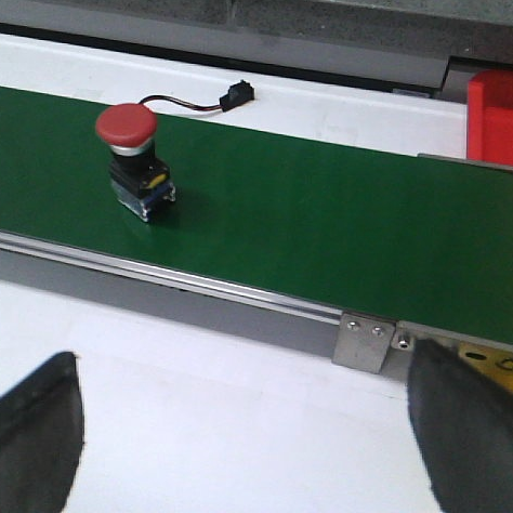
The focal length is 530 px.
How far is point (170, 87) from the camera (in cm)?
59.4
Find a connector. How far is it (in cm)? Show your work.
Location: (239, 93)
Edges: (220, 103), (252, 87)
Span in pixels = √((252 − 220)² + (103 − 87)²) = 36 px
True span ≈ 4.0 cm
Distance = focal length × true span / span in pixels = 530 × 4.0 / 36 = 58.9 cm
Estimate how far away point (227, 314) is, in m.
0.414
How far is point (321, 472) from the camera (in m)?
0.341
